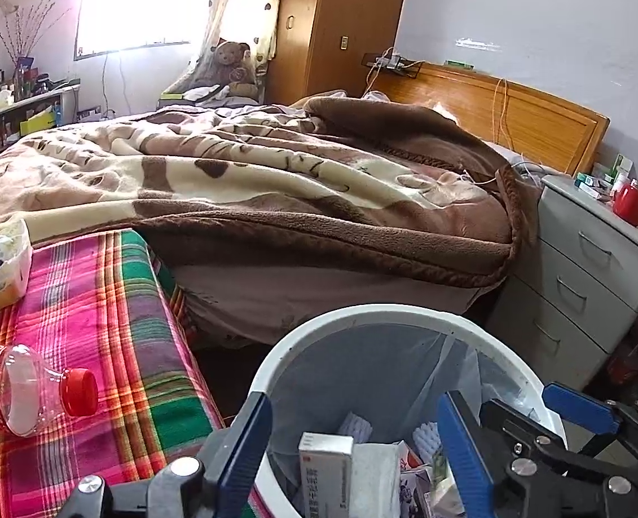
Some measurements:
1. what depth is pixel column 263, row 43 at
roughly 219.0 centimetres
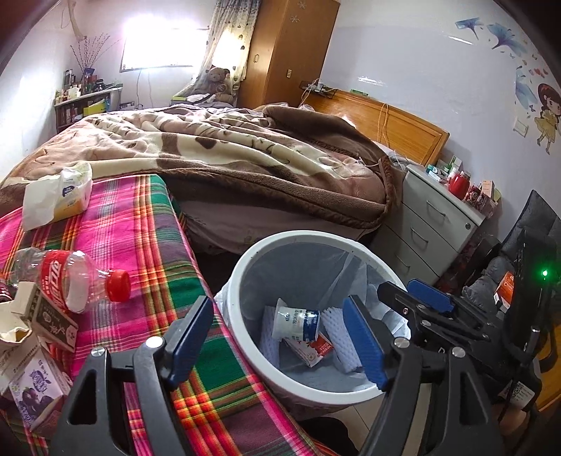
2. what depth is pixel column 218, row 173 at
roughly 46.7 centimetres
